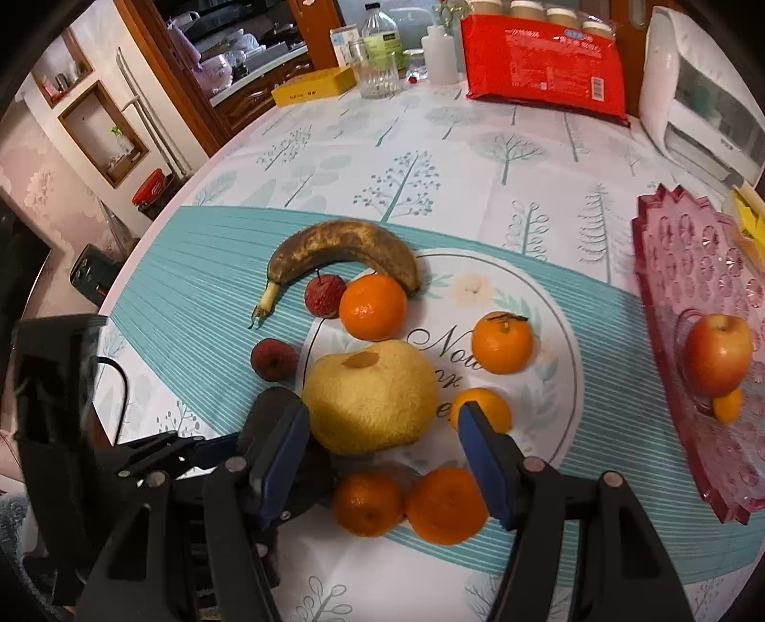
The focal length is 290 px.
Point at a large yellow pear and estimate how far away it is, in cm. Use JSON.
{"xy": [367, 400], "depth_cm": 12.7}
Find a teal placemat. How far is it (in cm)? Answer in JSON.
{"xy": [184, 307], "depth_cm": 27.2}
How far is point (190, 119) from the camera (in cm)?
80.5
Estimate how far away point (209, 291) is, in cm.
27.1
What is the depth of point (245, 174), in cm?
37.1
